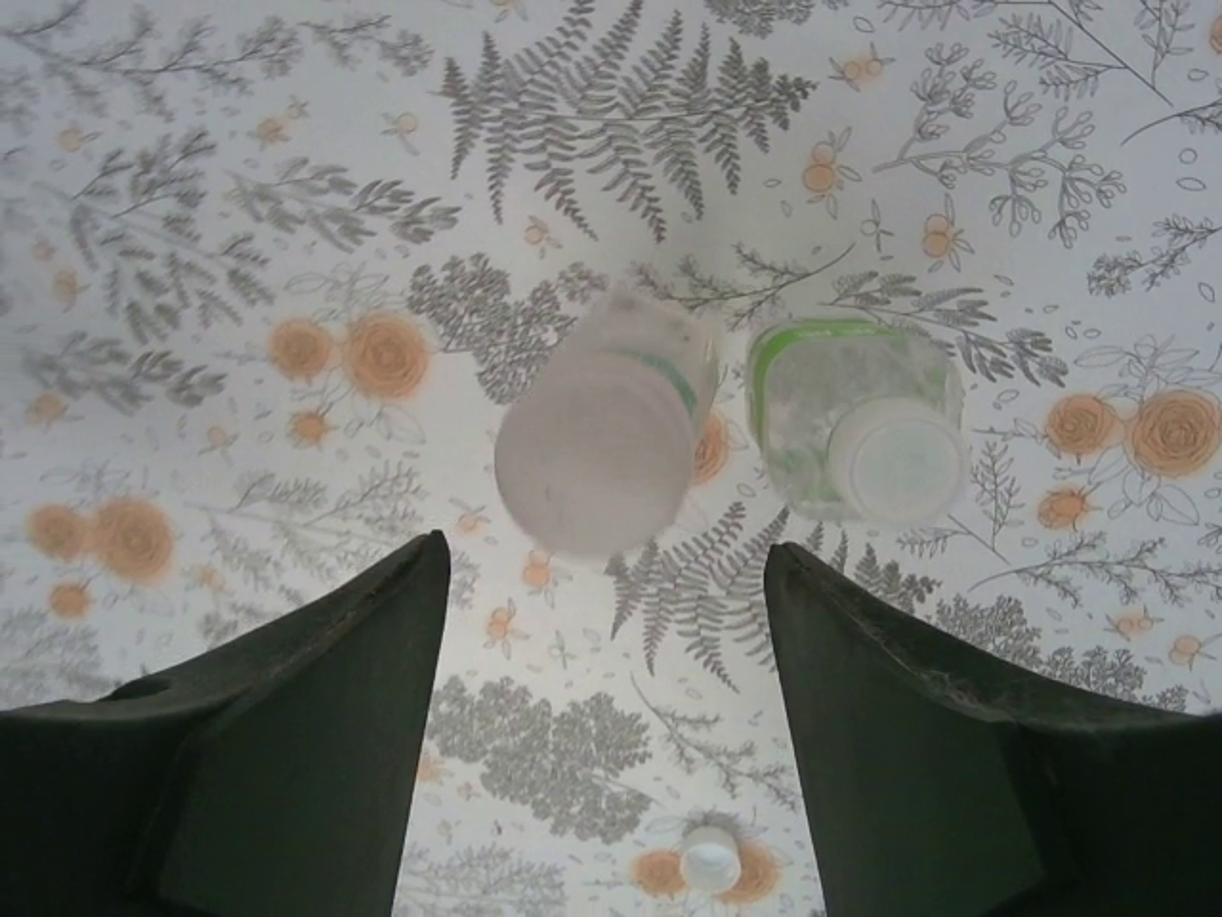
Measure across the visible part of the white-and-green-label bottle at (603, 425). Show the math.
Physical size ≈ 3.6 cm
Opposite edges: (527, 391), (693, 465)
Apparent size = √((693 - 527)² + (465 - 391)²) = 182 px
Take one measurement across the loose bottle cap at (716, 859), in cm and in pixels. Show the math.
Physical size ≈ 3.0 cm
Opposite edges: (680, 859), (739, 859)
Apparent size = 739 - 680 = 59 px
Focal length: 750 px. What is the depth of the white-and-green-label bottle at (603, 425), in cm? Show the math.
Depth = focal length × physical size / apparent size = 750 × 3.6 / 182 = 14.8 cm
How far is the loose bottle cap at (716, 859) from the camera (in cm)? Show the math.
Depth = focal length × physical size / apparent size = 750 × 3.0 / 59 = 38.1 cm
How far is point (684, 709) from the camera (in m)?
0.383
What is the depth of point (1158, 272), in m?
0.316
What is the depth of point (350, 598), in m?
0.107
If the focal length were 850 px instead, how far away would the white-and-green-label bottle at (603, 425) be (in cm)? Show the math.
Depth = focal length × physical size / apparent size = 850 × 3.6 / 182 = 16.8 cm
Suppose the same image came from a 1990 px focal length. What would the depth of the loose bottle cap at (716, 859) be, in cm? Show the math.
Depth = focal length × physical size / apparent size = 1990 × 3.0 / 59 = 101.2 cm
